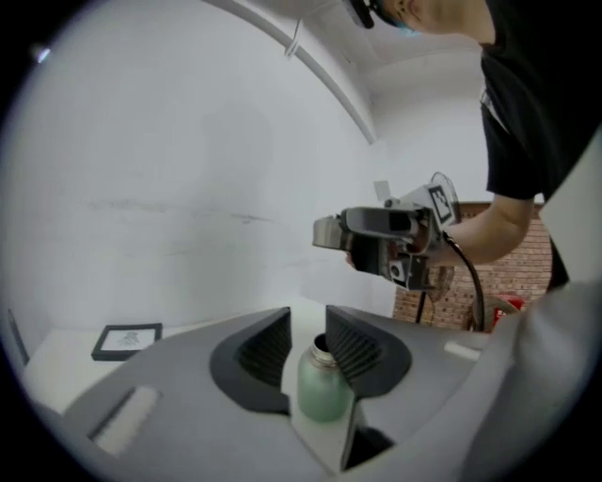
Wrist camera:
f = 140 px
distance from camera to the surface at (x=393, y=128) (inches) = 47.8
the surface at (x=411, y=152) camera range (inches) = 43.4
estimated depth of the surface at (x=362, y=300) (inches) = 42.8
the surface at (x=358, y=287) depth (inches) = 39.7
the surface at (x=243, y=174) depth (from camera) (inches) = 14.7
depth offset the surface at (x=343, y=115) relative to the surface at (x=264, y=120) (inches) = 17.9
